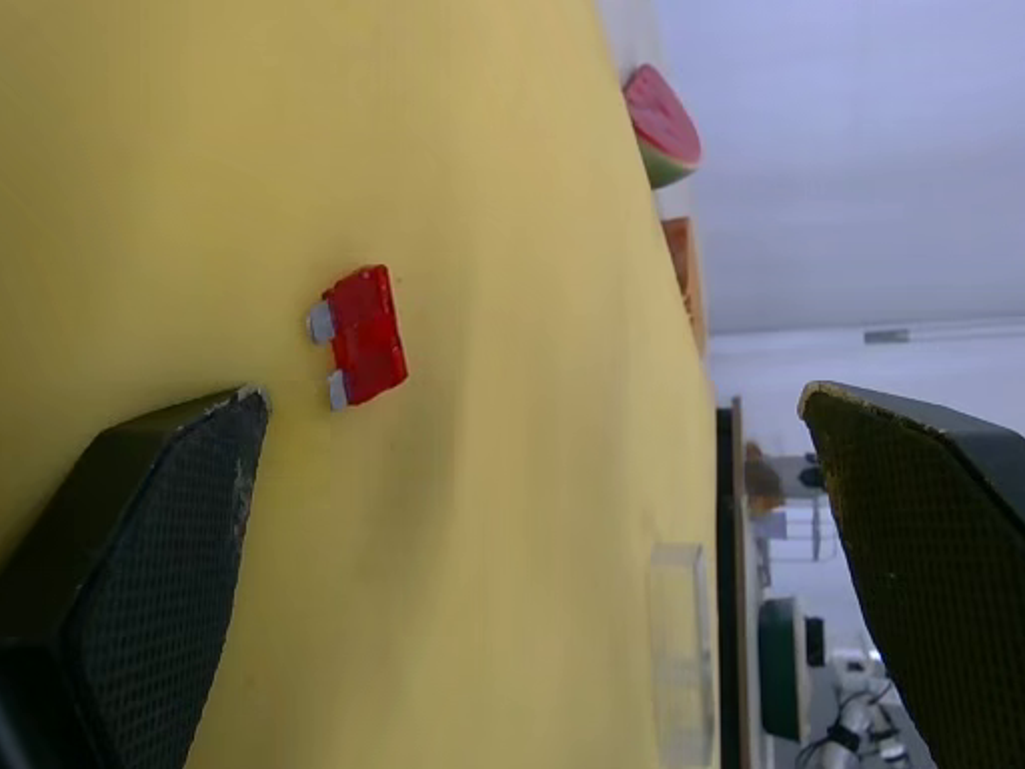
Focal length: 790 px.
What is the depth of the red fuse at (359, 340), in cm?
11.8
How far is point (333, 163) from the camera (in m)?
0.12
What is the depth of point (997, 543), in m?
0.06
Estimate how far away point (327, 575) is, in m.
0.11
